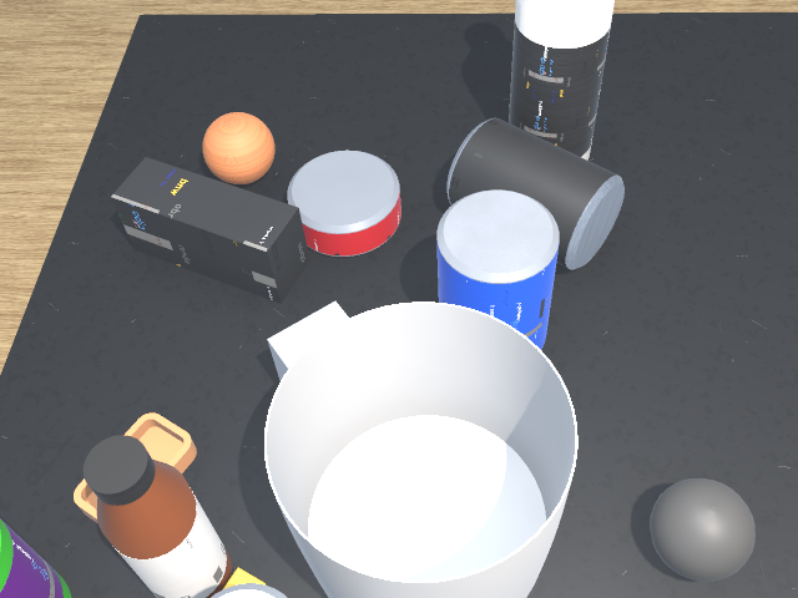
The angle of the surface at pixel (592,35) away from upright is 0°.
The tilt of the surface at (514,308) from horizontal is 90°.
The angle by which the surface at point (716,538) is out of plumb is 57°.
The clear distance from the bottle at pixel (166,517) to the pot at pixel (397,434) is 4.3 centimeters.
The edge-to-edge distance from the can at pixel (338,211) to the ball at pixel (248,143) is 2.9 centimeters.
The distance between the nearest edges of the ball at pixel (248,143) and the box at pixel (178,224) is 3.2 centimeters.
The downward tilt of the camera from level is 54°.
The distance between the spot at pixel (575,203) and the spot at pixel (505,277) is 11.3 centimeters.
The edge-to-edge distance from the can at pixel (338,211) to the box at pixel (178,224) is 0.8 centimeters.
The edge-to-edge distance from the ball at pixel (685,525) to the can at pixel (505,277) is 12.6 centimeters.
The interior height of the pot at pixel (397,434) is 11.7 centimeters.
